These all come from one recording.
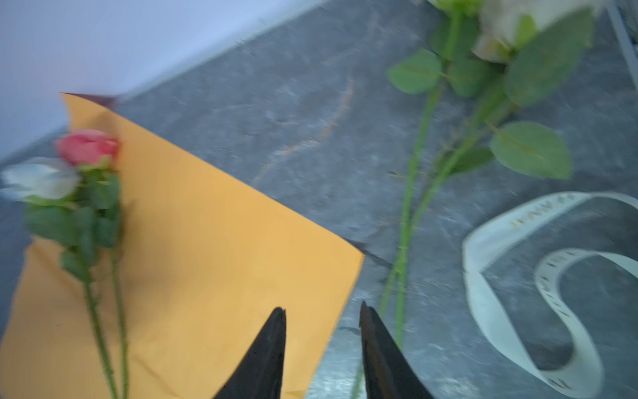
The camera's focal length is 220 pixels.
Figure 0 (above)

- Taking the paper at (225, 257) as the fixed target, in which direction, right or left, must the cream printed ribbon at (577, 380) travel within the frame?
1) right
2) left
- 2)
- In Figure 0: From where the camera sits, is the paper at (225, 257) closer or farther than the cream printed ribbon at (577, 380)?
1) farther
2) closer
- 1)
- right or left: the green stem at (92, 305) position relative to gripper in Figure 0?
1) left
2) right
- 1)
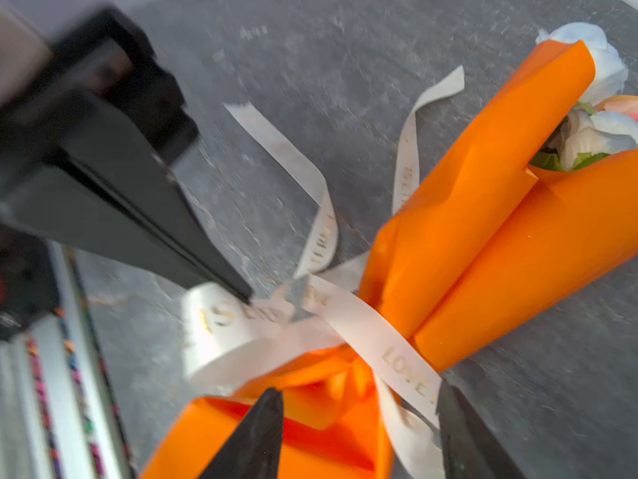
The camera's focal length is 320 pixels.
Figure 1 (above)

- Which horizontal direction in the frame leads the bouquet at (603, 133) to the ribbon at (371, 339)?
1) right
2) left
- 2)
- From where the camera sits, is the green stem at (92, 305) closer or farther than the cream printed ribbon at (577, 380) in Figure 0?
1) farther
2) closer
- 1)
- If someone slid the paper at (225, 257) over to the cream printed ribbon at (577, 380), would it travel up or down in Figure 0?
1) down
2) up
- 1)
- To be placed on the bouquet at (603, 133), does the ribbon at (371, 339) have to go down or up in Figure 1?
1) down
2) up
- 2)
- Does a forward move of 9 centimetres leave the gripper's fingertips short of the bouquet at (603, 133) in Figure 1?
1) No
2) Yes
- 2)
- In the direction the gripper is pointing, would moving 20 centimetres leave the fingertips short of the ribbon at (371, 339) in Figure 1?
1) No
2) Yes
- 1)
